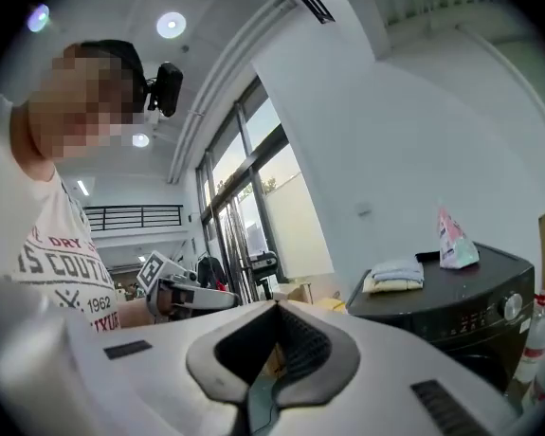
Query: Depth to the spot at <375, 177>, please. [m] Tell me briefly.
Result: The depth of the spot at <375, 177> is 0.86 meters.
Query: How far does the spot at <246, 133> lie from the point of view of this shot in m? Use a full sentence.
Result: The picture puts the spot at <246, 133> at a depth of 2.45 meters.
Query: Can you tell how far the spot at <348, 174> is from the camera in m? Use a full sentence.
Result: The spot at <348, 174> lies at roughly 1.00 meters from the camera.
Query: Which of the spot at <296, 223> and the spot at <208, 283> is at the front, depth-wise? Use a full sentence.
Result: In the comparison between the spot at <296, 223> and the spot at <208, 283>, the closer to the camera is the spot at <296, 223>.
Query: i need the depth for the spot at <163, 173>
[m] Tell me briefly.
Result: The scene depth at the spot at <163, 173> is 3.97 meters.
